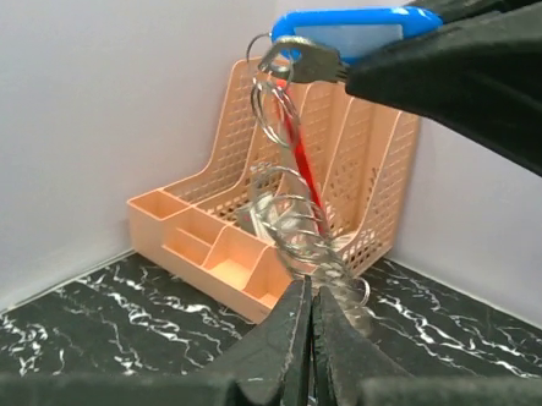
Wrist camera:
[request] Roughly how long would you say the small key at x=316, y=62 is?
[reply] 2.3cm, roughly.
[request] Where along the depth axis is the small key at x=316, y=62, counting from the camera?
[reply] Somewhere near 13.7cm.
